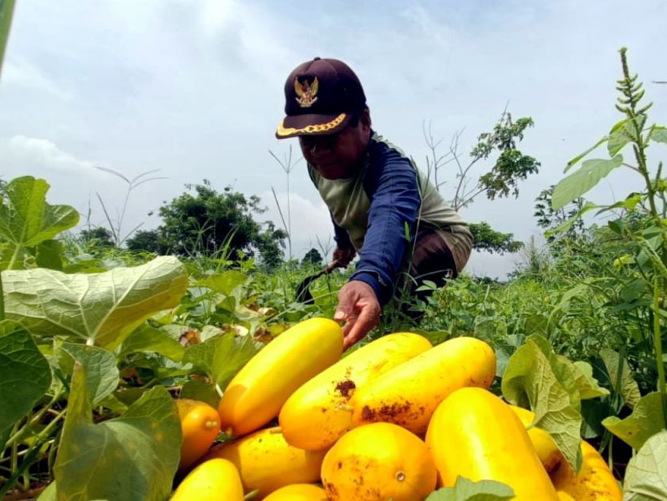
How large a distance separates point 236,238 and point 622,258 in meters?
17.9

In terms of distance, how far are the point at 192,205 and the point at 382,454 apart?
24006 millimetres

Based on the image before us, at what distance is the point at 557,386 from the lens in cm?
83

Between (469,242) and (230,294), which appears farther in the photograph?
(469,242)

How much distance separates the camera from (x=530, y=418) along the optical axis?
2.81ft

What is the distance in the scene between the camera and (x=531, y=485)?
0.65m

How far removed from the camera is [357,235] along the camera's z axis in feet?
10.5

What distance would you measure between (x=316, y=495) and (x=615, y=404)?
66 centimetres

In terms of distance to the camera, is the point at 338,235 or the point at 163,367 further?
the point at 338,235

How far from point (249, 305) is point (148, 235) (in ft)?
39.6

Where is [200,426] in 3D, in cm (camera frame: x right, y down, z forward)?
(-20, 27, 86)

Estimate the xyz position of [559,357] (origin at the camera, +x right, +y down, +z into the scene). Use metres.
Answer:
(0.39, 0.18, 0.94)

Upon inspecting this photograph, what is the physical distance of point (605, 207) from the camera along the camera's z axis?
3.26 ft

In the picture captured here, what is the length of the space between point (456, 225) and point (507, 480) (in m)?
2.50

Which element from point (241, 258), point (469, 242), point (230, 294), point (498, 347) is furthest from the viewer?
point (469, 242)

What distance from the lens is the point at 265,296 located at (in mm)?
2435

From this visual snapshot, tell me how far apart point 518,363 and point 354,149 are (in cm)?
194

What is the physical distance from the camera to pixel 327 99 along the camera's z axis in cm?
264

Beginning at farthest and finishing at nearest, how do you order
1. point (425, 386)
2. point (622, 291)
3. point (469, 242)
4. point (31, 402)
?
point (469, 242)
point (622, 291)
point (425, 386)
point (31, 402)

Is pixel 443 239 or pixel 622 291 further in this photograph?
pixel 443 239

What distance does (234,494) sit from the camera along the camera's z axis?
0.73 metres

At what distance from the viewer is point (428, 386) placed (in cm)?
83

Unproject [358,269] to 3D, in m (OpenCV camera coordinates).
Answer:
(0.09, 0.06, 1.89)
